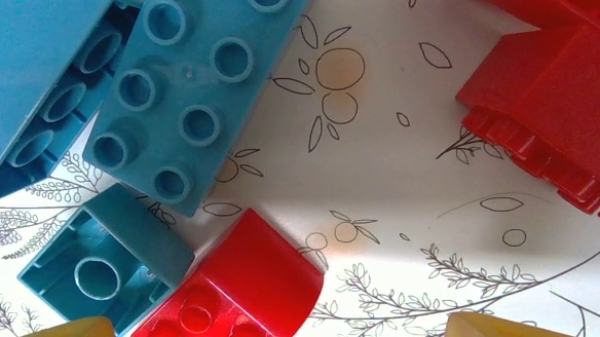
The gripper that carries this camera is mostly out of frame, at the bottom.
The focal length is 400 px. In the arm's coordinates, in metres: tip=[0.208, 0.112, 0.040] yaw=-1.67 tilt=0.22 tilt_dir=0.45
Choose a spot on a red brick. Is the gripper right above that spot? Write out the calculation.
Red brick: at (229, 319)
Going straight down, the gripper lands at: (286, 295)
Offset right in the image ≈ -0.016 m
Offset up in the image ≈ -0.006 m
Image right, in the arm's axes = (cos(yaw), sin(yaw)) = (cos(-1.67), sin(-1.67)) = (-0.099, -0.995)
Image up, in the arm's axes = (-sin(yaw), cos(yaw)) = (0.995, -0.099)
Move = offset right · image right + offset up · image up = -0.016 · (-0.099, -0.995) + (-0.006) · (0.995, -0.099) = (-0.004, 0.017) m
Goal = tip + move = (0.208, 0.112) + (-0.004, 0.017) = (0.204, 0.129) m
Distance to move = √((-0.004)² + 0.017²) = 0.017 m
Lined up (within 0.02 m)? 0.017 < 0.02, so yes
